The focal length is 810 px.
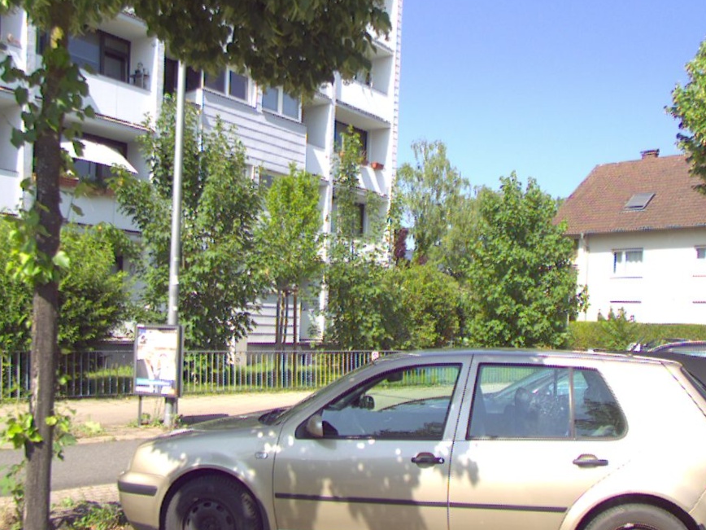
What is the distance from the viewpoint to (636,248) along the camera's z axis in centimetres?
4619

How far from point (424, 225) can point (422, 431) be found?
61.8 metres

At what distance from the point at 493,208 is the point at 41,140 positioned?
26009 millimetres

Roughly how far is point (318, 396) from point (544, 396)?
1.53m

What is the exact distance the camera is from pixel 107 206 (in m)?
19.8

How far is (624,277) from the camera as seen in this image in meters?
46.1

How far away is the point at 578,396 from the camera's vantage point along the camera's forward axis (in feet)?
17.0

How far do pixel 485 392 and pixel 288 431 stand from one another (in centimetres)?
162

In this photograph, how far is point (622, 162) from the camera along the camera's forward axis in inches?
2088

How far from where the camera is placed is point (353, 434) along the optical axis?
4.89 metres

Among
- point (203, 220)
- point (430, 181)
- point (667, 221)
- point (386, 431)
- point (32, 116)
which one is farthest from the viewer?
point (430, 181)

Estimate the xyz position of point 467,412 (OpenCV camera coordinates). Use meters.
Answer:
(0.66, 0.84, 4.83)

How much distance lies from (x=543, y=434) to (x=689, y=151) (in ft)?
27.6

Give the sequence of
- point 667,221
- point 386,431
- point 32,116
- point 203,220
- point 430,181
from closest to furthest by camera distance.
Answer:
1. point 32,116
2. point 386,431
3. point 203,220
4. point 667,221
5. point 430,181

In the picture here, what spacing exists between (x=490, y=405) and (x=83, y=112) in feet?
11.4

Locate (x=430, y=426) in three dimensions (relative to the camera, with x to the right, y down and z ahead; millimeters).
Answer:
(455, 930, 4853)

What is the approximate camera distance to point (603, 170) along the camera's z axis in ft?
174

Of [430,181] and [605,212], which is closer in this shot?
[605,212]

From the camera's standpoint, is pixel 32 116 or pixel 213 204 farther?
pixel 213 204

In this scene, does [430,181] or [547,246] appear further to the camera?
[430,181]

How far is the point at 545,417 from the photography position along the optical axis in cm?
539

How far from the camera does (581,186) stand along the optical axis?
52387 mm

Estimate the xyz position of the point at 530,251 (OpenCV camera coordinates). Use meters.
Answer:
(5.83, -0.36, 27.86)
